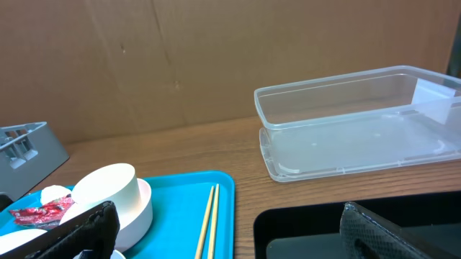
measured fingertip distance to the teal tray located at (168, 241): 0.259m
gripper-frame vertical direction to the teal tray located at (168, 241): down
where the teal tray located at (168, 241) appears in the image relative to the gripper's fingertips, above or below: below
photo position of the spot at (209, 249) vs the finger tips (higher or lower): lower
